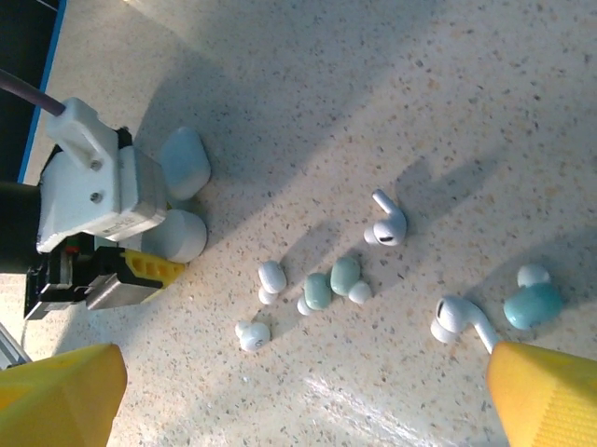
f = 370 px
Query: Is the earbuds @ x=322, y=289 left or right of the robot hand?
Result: right
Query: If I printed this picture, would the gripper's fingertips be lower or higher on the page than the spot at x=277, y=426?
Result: higher
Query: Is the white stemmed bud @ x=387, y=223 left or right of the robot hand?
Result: right
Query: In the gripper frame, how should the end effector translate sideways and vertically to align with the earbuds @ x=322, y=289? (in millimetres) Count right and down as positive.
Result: 11, 51
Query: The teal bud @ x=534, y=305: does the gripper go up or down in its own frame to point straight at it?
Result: down
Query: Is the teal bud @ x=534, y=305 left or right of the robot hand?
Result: right
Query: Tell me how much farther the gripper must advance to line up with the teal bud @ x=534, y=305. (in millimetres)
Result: 49
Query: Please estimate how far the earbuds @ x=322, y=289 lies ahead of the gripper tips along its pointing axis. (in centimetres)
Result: 10.3
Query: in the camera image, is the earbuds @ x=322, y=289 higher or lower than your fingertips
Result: higher
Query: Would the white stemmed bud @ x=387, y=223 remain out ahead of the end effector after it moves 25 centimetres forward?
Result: no
